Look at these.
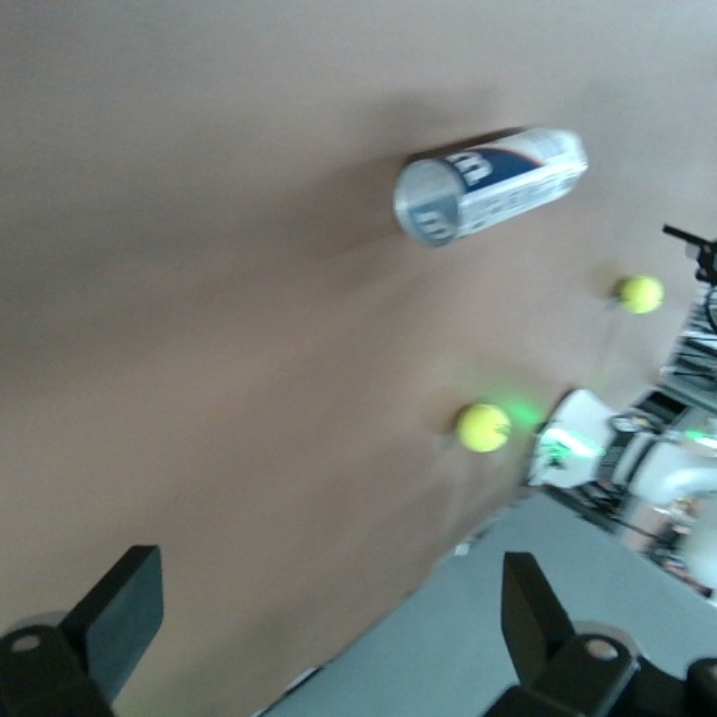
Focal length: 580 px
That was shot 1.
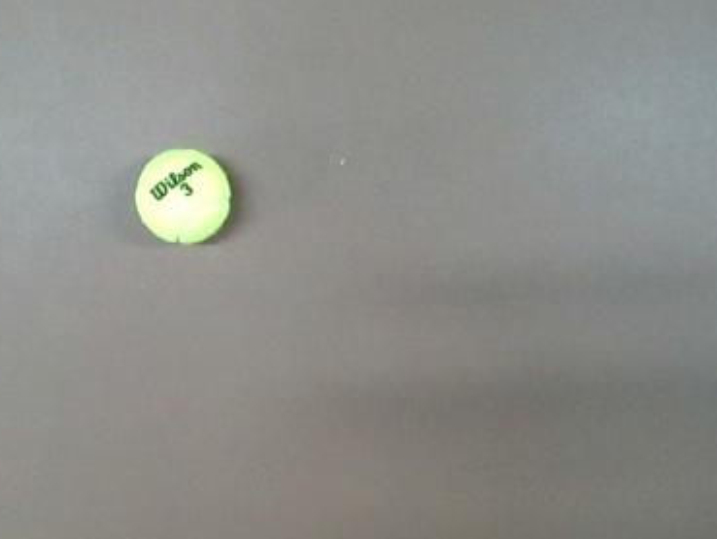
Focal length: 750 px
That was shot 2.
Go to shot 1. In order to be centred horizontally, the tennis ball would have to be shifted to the left.
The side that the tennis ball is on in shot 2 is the left.
